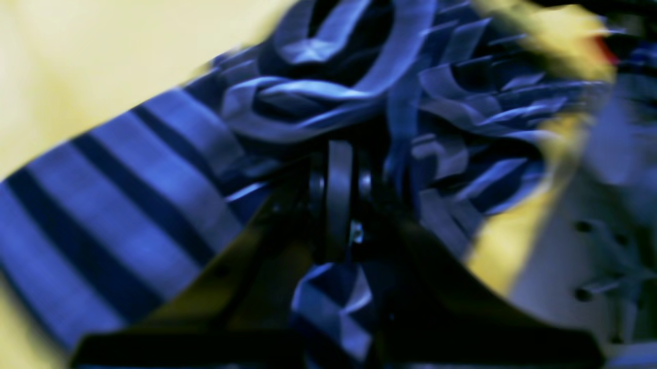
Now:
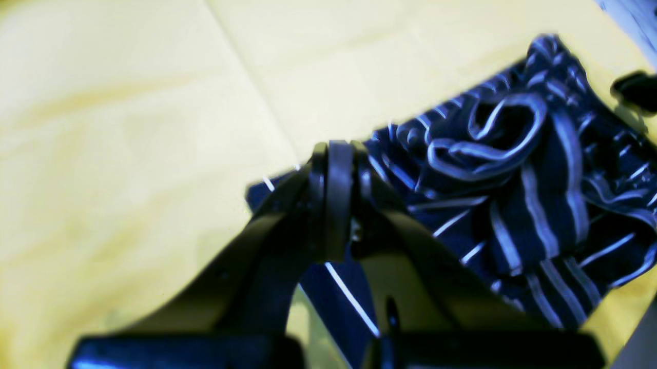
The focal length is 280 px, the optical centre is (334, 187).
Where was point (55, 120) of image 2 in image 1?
out of view
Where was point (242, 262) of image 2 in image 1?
on the gripper
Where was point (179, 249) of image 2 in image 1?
out of view
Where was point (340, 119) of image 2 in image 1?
[147, 55]
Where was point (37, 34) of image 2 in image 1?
out of view
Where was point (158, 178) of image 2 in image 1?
out of view
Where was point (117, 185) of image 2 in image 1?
out of view
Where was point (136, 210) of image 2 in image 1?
out of view
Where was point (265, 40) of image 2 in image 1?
out of view
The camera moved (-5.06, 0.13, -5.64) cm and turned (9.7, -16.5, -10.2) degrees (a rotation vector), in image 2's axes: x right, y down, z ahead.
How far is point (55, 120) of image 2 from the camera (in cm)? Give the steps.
Match in image 1: out of view, so can't triangulate
Depth by eye ≈ 21.3 cm
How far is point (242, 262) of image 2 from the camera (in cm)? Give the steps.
Match in image 1: it moves with the camera, so can't triangulate
Depth by eye ≈ 6.5 cm
